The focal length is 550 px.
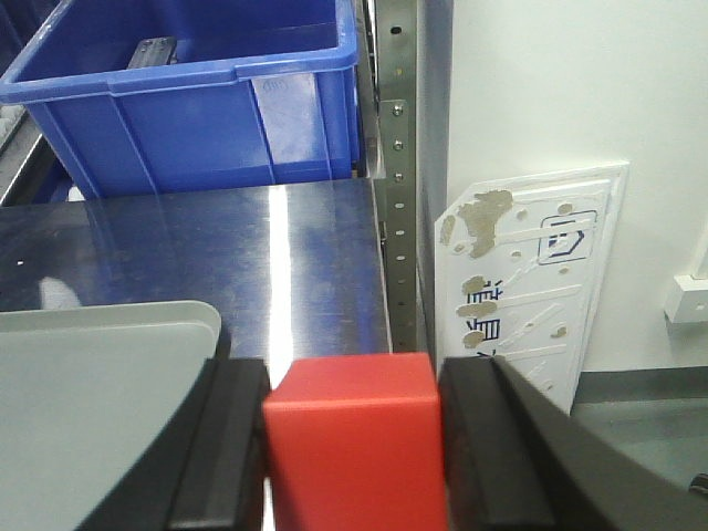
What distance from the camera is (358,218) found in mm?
528

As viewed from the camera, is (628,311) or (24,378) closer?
(24,378)

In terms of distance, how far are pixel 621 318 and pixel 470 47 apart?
2.056 ft

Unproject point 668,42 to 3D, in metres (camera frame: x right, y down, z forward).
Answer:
(0.409, -0.266, 0.726)

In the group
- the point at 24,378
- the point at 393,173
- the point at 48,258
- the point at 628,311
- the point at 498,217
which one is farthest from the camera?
the point at 628,311

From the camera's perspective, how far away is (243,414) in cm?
9.4

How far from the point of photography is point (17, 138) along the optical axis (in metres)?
0.71

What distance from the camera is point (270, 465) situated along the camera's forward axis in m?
0.10

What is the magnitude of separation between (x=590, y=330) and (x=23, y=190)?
3.189 ft

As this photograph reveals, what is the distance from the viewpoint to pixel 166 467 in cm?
8.1

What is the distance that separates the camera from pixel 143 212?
0.57 metres

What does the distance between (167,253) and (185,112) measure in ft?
0.46

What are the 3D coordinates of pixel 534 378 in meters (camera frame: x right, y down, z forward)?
(0.358, 0.262, 1.102)

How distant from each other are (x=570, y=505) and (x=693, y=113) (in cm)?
88.0

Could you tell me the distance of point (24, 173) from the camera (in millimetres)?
671

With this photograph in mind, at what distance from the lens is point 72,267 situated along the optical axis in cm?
50.7

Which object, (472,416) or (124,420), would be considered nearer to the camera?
(472,416)

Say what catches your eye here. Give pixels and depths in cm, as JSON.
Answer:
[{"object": "worn sign", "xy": [531, 287], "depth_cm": 95.7}, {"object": "steel tabletop", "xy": [300, 242], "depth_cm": 50.6}, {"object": "red block", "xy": [354, 454], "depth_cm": 10.0}]
